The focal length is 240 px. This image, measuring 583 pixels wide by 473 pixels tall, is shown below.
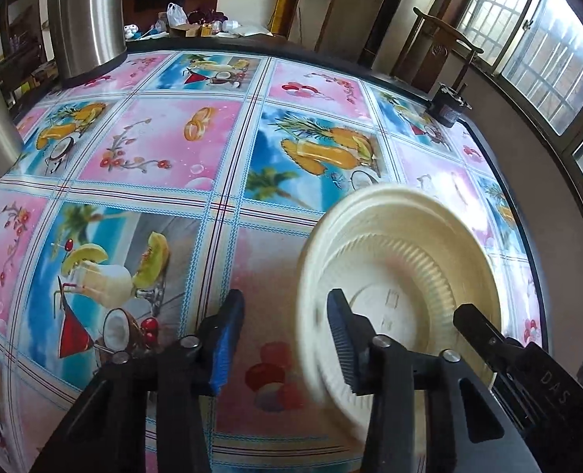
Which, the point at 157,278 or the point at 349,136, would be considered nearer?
the point at 157,278

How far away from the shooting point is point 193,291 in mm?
112

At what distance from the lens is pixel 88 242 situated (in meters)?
0.11

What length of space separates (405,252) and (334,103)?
17.8 centimetres

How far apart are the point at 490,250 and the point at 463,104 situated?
26.5cm

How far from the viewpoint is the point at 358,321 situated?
8.8 cm

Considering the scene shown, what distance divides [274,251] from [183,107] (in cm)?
15.7

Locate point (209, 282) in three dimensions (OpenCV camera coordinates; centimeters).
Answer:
(-4.2, 2.4, 11.6)

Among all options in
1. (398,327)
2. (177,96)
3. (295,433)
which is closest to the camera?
(295,433)

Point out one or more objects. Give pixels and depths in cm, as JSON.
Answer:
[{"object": "fruit-and-cocktail print cloth", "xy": [159, 143], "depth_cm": 15.3}]

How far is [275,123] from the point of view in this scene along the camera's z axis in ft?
0.62

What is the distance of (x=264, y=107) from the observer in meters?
0.20

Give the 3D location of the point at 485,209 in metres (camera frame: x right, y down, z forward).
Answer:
(0.228, -0.030, 0.216)

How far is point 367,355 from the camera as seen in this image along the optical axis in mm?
72

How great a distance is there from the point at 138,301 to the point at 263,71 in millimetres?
271

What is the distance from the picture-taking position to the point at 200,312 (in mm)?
108

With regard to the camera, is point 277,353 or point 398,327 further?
point 398,327

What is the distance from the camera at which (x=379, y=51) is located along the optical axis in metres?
1.29
